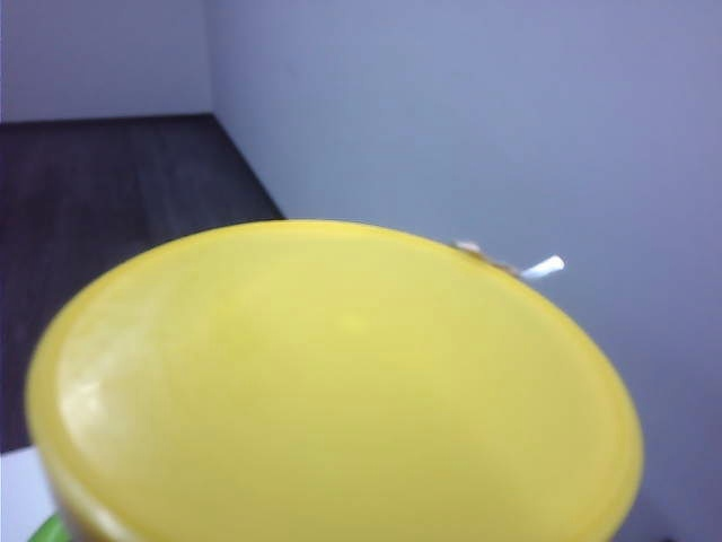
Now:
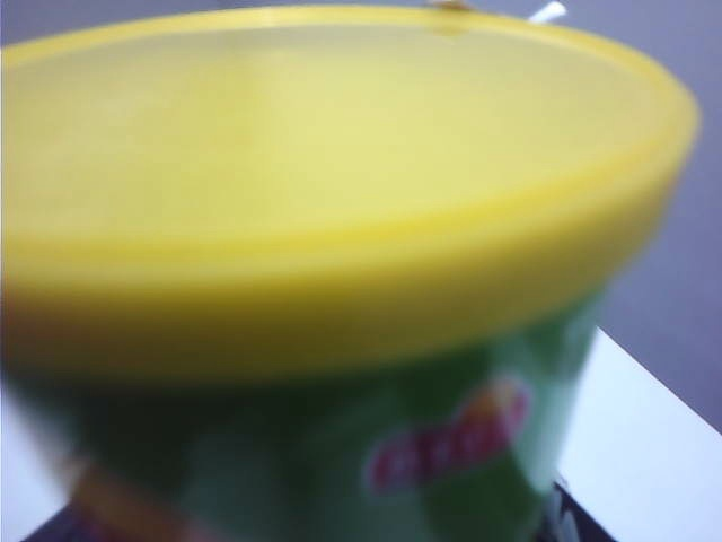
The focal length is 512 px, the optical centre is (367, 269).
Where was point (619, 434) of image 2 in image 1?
out of view
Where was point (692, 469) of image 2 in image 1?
out of view
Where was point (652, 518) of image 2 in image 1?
out of view
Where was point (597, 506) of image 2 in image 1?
out of view
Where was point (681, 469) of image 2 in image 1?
out of view
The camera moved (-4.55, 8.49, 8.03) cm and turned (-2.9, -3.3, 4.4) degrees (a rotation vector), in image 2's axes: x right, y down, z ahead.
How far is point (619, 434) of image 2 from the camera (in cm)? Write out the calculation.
Match in image 1: out of view, so can't triangulate
Estimated depth ≈ 27.0 cm
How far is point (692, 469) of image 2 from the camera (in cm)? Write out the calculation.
Match in image 1: out of view, so can't triangulate
Estimated depth ≈ 25.1 cm
